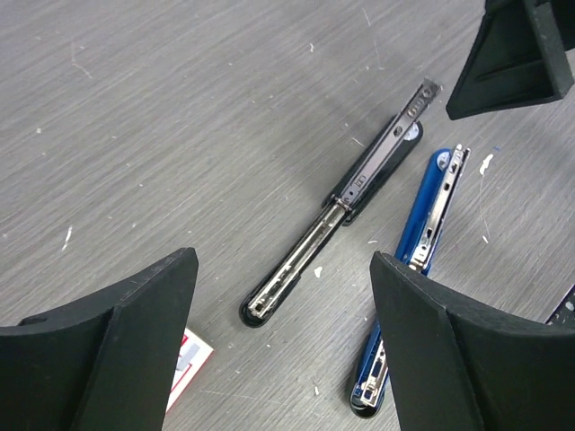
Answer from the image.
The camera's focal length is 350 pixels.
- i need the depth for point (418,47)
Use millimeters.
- From the lens, point (418,47) is about 445 millimeters away.
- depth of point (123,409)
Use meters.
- Point (123,409) is at a depth of 0.084 meters.
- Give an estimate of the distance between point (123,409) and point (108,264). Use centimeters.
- The vector from point (123,409) to point (108,264) has a length of 27.5 centimeters.
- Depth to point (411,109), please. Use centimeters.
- Seen from the camera, point (411,109) lies at a depth of 35.6 centimeters.
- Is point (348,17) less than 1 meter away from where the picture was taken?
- yes
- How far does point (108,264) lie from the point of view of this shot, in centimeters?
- Along the camera's viewing axis, point (108,264) is 32.8 centimeters out.
